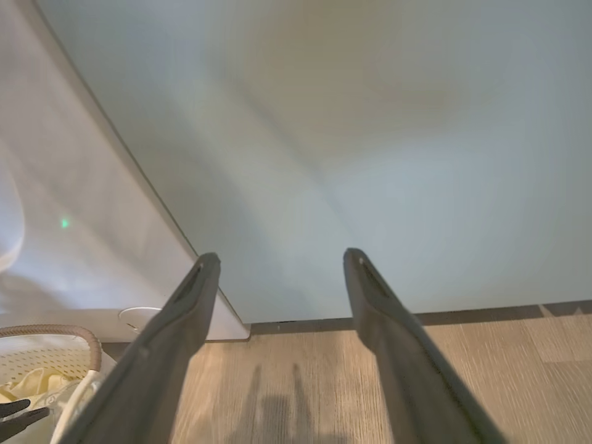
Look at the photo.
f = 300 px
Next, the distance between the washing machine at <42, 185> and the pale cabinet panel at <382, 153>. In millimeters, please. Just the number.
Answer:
260
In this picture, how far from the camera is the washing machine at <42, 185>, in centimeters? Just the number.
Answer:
22.4
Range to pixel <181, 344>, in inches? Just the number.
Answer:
2.9
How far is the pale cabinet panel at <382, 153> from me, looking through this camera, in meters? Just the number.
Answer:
0.201
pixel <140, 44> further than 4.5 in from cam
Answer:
Yep
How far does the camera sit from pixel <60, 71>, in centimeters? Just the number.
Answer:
16.1
